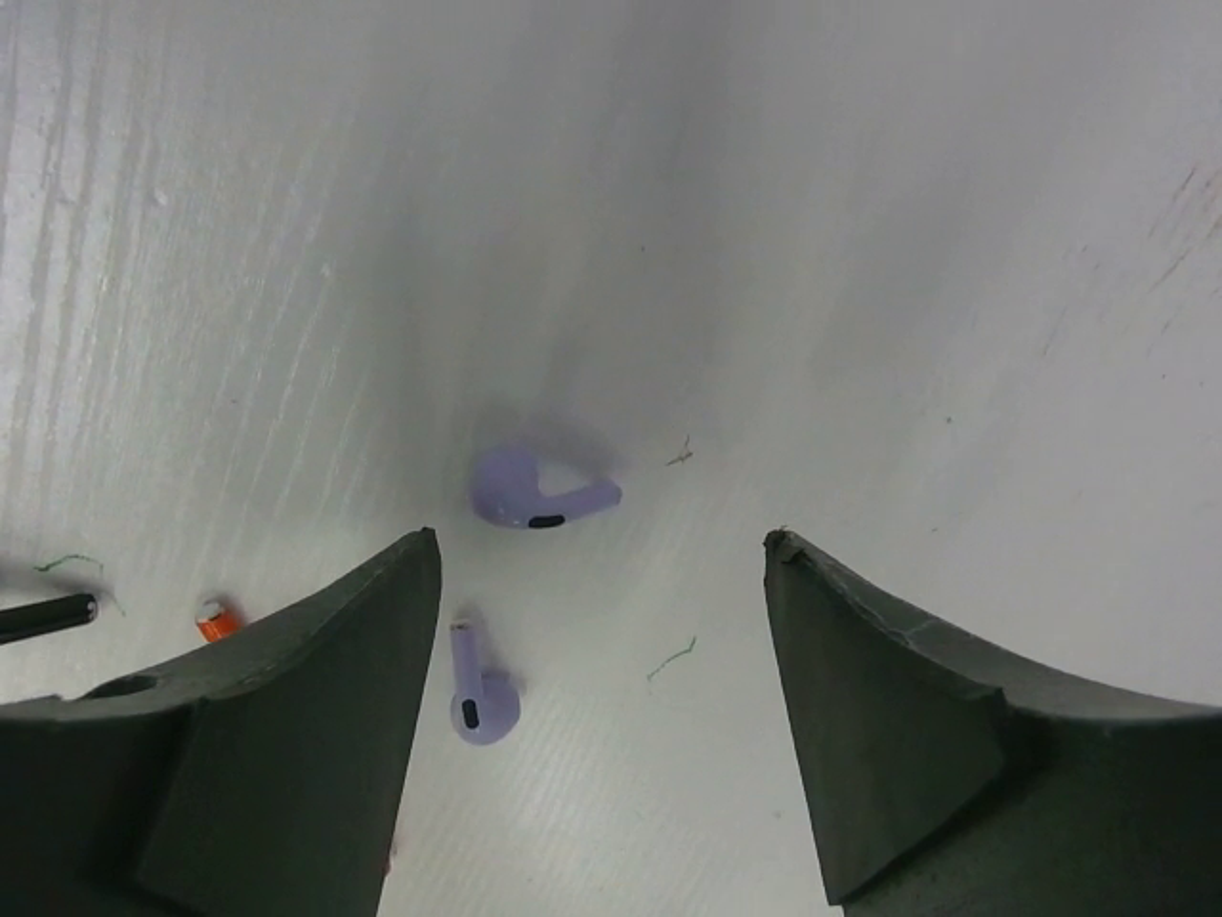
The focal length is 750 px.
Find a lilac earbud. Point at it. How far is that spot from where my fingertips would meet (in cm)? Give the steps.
Where the fingertips would meet: pixel (601, 545), depth ≈ 14.9 cm
Lilac earbud: pixel (506, 497), depth ≈ 15.9 cm
Ahead = object depth - fingertip depth = 15.9 - 14.9 = 1.0 cm
Right of the fingertips ≈ -2.0 cm
Down from the fingertips ≈ -0.9 cm
Total distance = √(ahead² + right² + down²) = √(1.0² + (-2.0)² + (-0.9)²) = 2.4 cm
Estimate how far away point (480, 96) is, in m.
0.126
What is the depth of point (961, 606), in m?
0.220
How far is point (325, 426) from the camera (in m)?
0.143
